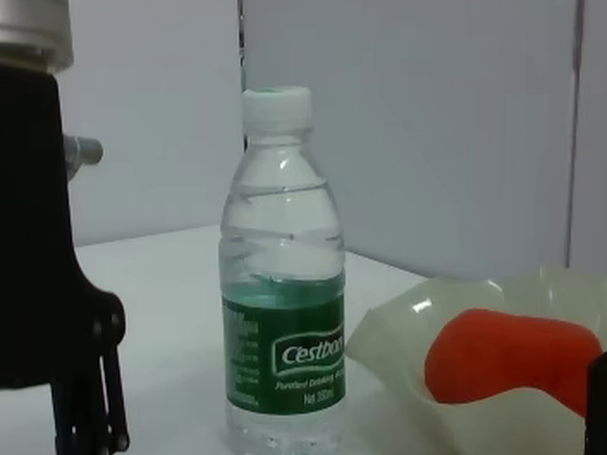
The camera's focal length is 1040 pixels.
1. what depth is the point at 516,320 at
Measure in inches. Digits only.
20.0
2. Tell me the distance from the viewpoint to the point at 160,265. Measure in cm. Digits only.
87.6
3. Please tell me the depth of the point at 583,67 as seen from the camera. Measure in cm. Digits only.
66.9
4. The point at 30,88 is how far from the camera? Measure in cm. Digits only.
32.0
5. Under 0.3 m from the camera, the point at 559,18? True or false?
false
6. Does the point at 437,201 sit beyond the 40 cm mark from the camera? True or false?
true
